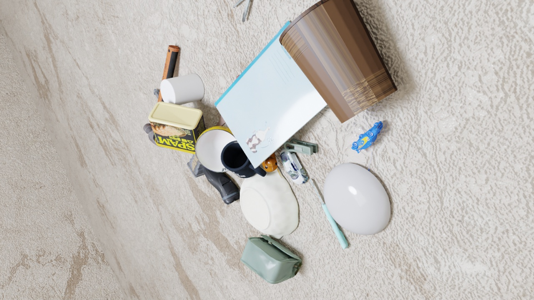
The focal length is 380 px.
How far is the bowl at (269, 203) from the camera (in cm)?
93.8
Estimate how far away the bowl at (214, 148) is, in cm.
97.5
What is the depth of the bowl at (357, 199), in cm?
73.3
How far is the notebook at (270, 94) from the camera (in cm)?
77.8
